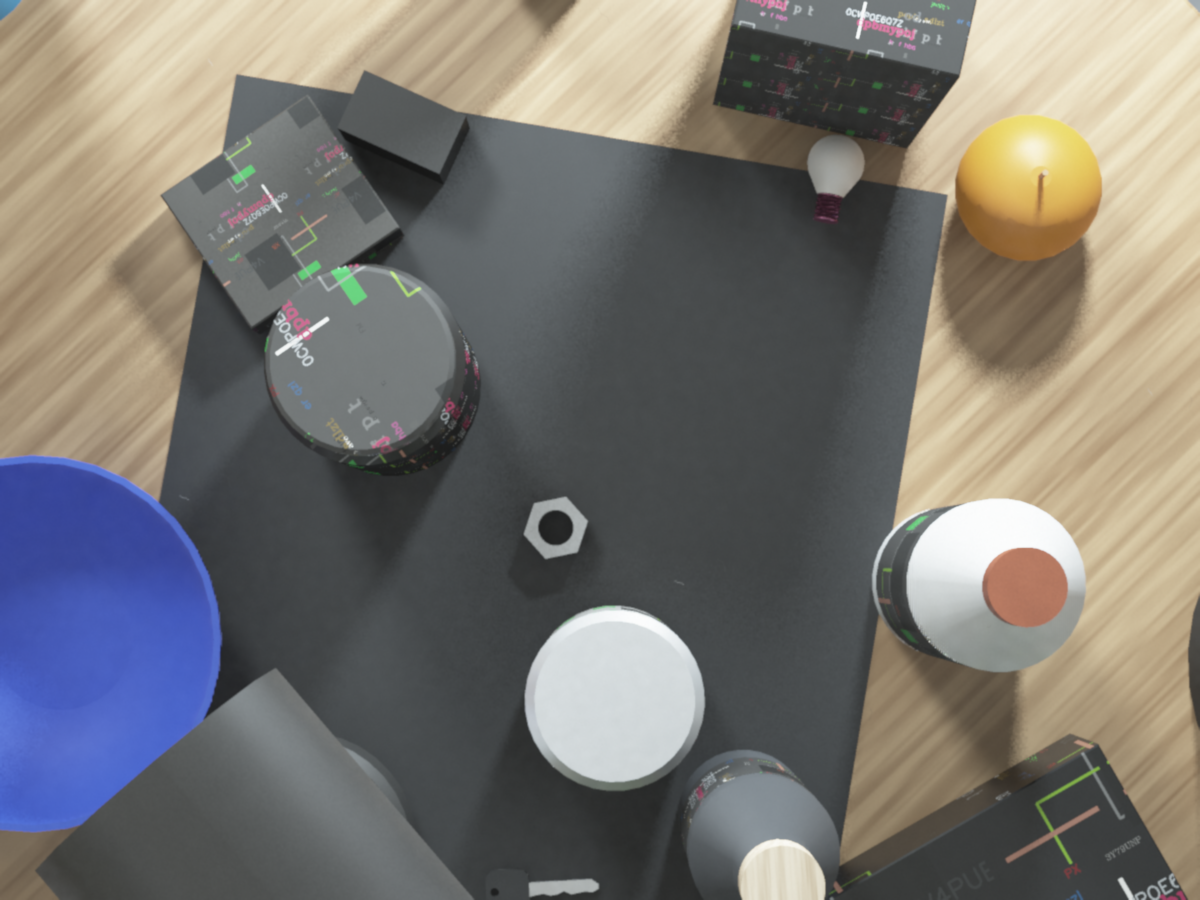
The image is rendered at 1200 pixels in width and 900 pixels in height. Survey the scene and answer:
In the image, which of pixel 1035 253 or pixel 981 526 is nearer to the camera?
pixel 981 526

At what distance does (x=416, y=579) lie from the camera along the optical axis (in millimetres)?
1046

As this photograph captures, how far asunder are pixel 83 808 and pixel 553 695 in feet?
0.739

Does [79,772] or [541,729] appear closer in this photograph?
[541,729]

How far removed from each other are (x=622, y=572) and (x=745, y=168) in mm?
196

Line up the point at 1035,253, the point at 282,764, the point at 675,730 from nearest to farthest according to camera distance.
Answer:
the point at 282,764 → the point at 675,730 → the point at 1035,253

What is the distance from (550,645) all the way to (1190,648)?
1.011 feet

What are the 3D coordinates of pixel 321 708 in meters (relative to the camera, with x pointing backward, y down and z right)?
(-1.043, 0.119, -0.128)

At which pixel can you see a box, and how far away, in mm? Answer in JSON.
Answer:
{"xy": [281, 212], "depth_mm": 1028}

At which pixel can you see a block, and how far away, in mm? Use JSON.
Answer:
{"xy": [404, 127], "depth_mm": 1026}

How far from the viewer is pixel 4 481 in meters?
1.013

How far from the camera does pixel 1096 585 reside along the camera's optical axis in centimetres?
104.6

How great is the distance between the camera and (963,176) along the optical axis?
1.015 m

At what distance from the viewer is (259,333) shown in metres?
1.047

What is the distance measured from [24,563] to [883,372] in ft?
1.326

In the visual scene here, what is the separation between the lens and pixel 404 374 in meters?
0.907

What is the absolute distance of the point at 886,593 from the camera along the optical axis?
99.5 centimetres

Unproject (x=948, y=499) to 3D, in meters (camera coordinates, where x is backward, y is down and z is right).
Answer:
(-1.048, 0.023, 0.161)

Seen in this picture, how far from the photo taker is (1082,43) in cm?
105.9
